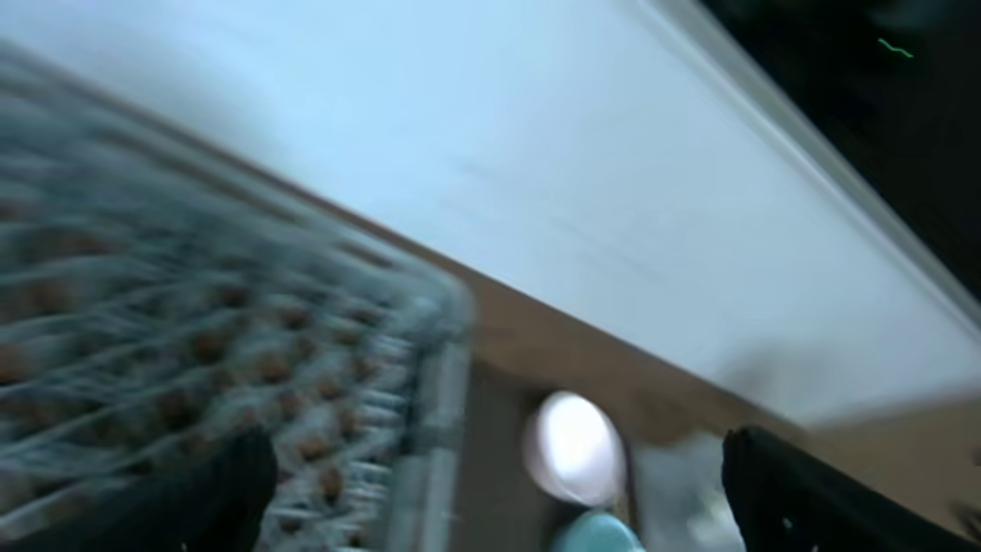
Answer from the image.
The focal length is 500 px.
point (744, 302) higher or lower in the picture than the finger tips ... Higher
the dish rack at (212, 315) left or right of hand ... Left
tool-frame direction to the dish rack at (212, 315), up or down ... Down
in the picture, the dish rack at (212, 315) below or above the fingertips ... Above
